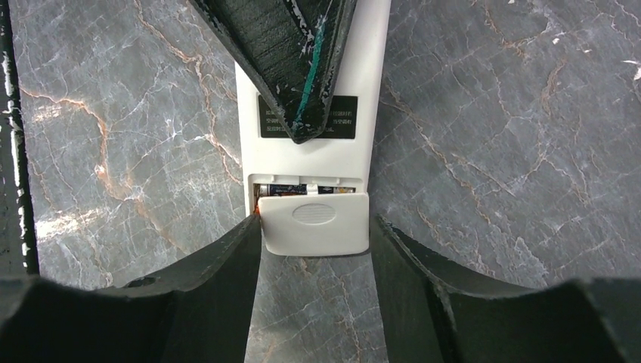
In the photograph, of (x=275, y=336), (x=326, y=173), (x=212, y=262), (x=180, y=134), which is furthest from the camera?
(x=180, y=134)

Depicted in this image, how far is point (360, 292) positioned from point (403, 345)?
67 millimetres

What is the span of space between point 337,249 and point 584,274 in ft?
0.380

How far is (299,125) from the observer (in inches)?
4.66

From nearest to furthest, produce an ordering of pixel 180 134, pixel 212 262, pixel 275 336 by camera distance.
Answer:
pixel 212 262
pixel 275 336
pixel 180 134

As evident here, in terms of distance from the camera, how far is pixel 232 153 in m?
0.176

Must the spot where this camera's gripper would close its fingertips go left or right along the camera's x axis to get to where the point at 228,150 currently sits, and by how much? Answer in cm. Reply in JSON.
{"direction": "left", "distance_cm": 4.7}

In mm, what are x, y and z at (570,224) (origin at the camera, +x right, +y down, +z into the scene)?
(120, 20, 155)

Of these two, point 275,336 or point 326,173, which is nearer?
point 326,173

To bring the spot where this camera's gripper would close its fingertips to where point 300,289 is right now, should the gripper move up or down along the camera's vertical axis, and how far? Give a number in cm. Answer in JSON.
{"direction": "down", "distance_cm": 3.6}

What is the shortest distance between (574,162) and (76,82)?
276 mm

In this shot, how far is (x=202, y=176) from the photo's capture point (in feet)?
0.577

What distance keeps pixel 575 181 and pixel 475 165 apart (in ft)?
0.155

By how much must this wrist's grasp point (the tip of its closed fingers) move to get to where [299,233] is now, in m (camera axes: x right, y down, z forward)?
(-0.007, 0.006, 0.000)

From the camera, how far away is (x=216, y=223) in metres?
0.171

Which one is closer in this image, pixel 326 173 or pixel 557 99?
pixel 326 173

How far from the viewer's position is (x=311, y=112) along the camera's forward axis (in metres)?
0.116

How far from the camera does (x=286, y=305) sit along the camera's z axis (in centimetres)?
16.2

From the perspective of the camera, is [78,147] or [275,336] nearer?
[275,336]

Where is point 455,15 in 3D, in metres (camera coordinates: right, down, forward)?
(0.074, -0.091, 0.176)

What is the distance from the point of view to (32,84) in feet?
0.640

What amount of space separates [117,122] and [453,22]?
195 mm

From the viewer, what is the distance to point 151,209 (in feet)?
0.577

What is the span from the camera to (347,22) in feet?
0.327

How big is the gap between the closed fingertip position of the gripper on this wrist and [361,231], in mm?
22

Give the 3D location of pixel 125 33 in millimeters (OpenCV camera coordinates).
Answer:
(-116, -89, 194)

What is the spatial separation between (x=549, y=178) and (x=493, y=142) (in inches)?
1.23
